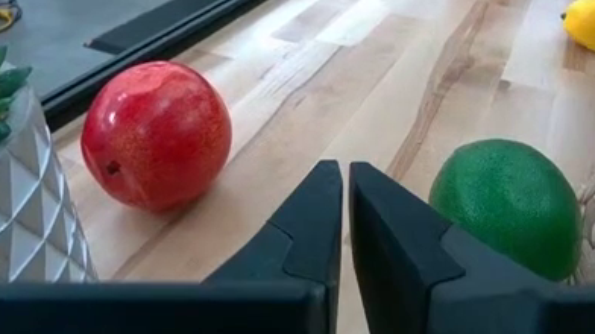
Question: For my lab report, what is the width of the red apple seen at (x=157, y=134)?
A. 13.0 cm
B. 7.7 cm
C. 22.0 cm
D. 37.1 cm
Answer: B

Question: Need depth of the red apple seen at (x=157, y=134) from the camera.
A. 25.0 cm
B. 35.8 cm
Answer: A

